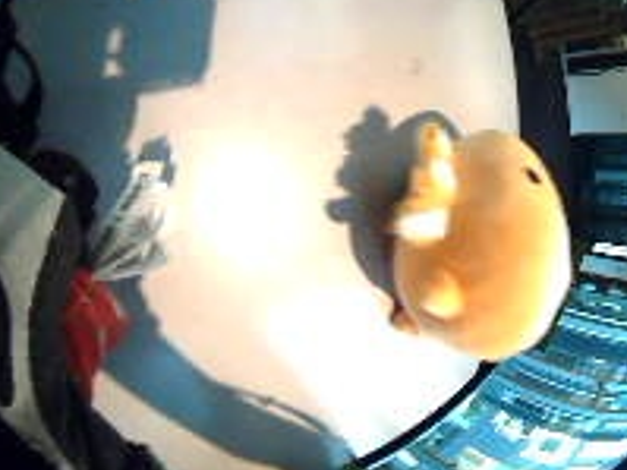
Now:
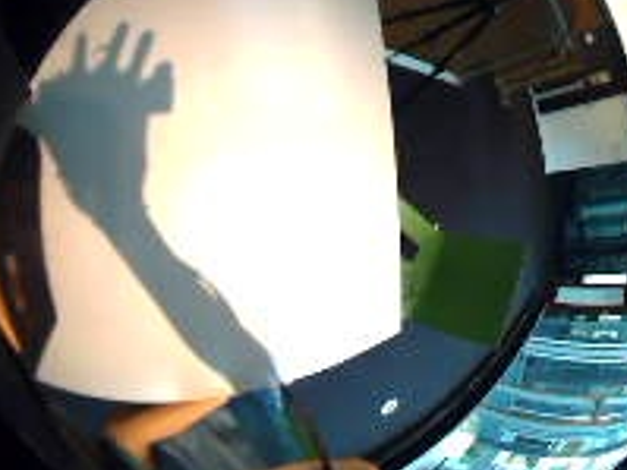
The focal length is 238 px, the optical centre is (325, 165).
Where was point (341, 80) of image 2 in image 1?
[484, 15]
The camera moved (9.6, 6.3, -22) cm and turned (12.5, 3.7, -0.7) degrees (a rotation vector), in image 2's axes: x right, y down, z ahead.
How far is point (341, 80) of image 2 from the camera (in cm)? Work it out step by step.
In image 1: (484, 15)
Lens distortion: too large to triangulate
Depth ≈ 40.7 cm
